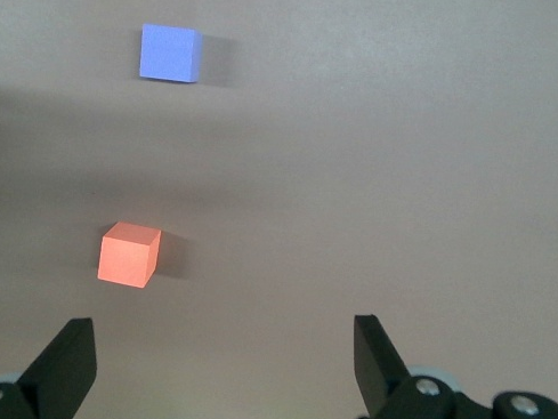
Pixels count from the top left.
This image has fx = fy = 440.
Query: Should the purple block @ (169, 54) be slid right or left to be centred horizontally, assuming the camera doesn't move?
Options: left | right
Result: right
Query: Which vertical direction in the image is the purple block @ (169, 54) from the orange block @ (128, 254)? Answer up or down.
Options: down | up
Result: up
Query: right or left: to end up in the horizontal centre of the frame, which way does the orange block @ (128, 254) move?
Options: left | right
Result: right
